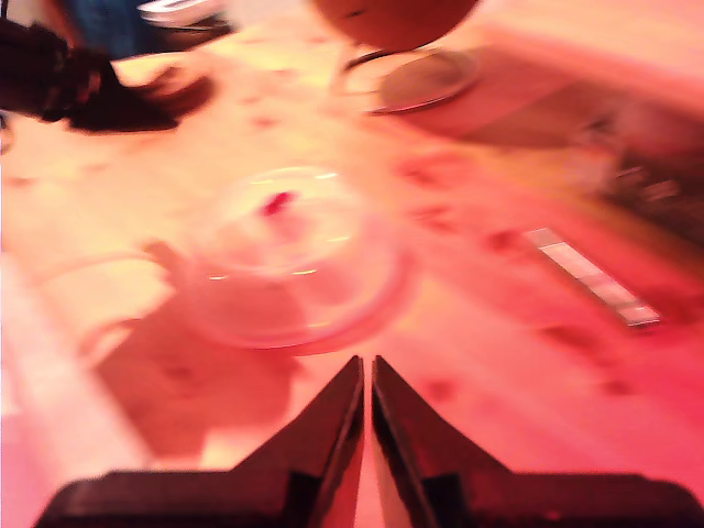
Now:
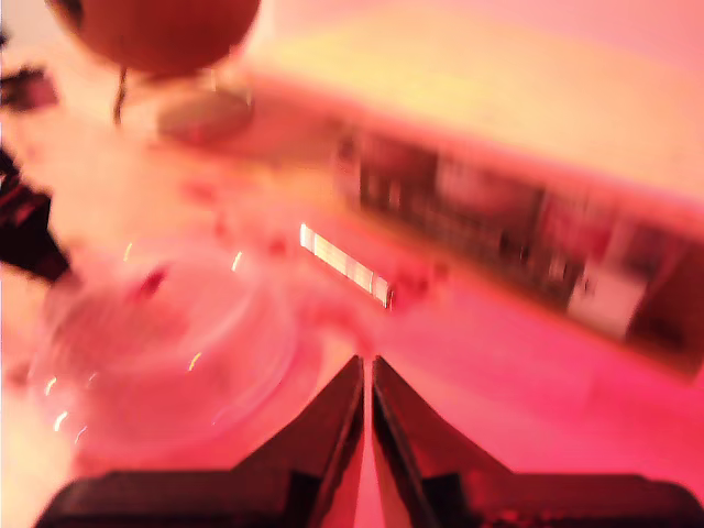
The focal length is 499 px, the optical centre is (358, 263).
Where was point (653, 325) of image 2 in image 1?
out of view
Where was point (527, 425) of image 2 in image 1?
out of view
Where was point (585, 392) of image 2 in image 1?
out of view
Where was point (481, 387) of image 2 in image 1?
out of view
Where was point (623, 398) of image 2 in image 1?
out of view
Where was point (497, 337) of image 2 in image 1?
out of view
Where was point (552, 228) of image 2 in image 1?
out of view
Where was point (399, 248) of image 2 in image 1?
[658, 260]
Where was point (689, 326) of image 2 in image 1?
out of view
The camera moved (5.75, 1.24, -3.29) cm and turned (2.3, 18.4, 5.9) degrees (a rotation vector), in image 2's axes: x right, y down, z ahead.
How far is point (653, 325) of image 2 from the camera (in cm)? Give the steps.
Same point in image 1: out of view, so can't triangulate
Estimated depth: about 40.5 cm
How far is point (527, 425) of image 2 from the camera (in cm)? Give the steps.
Same point in image 1: out of view, so can't triangulate
Estimated depth: about 33.5 cm
